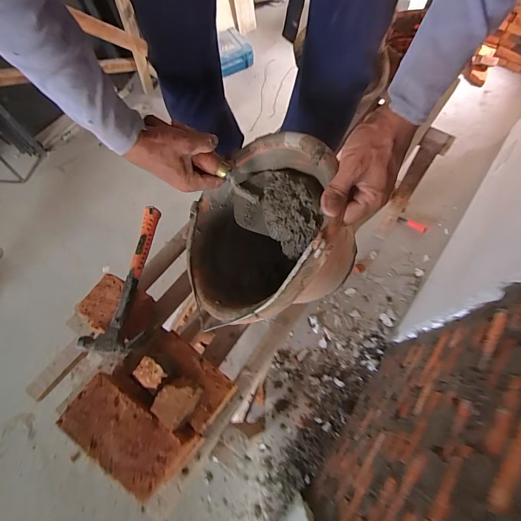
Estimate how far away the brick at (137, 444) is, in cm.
52.6
